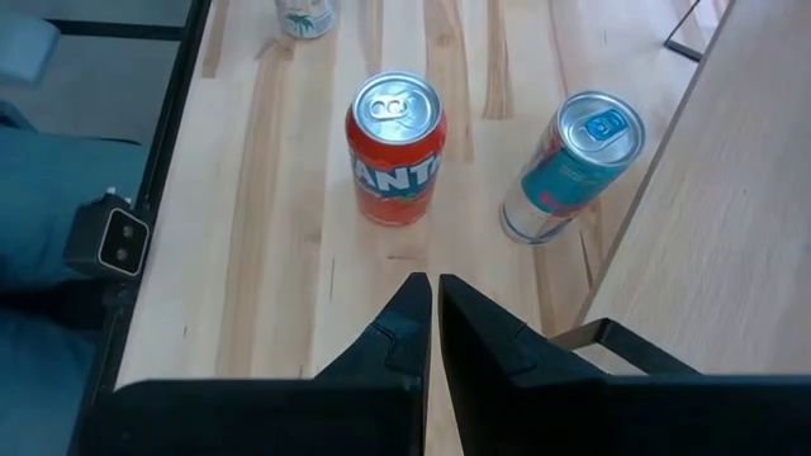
To centre the blue can at <570, 166> in a zoomed-in view, which direction should the view window pan, right or left?
A: right
B: left
Answer: A
Would a right-to-left scan of this photo reach the Fanta can at <395, 146> before the blue can at <570, 166>?
A: no
B: yes
Answer: A
